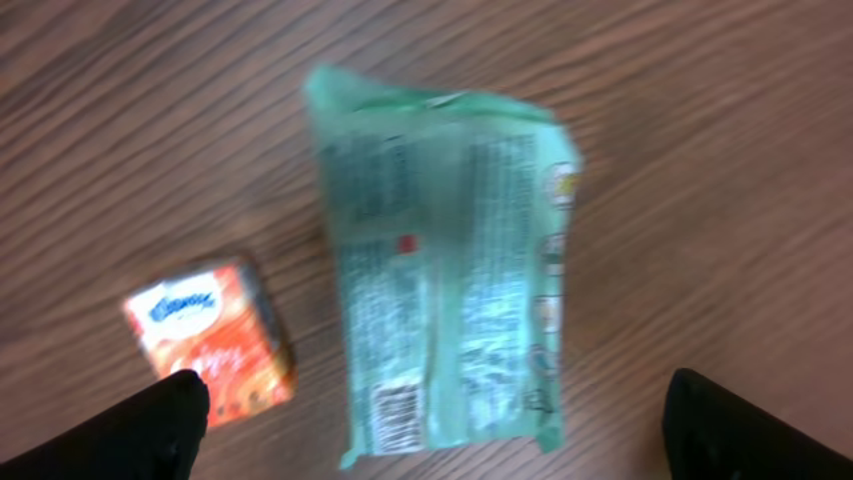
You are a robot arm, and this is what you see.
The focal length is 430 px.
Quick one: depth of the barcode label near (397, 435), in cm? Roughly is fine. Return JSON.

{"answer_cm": 14}

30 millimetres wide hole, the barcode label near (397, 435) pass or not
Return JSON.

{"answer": true}

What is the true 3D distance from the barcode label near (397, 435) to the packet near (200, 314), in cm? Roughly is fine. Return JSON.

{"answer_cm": 11}

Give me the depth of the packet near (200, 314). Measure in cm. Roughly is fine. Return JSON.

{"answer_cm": 20}

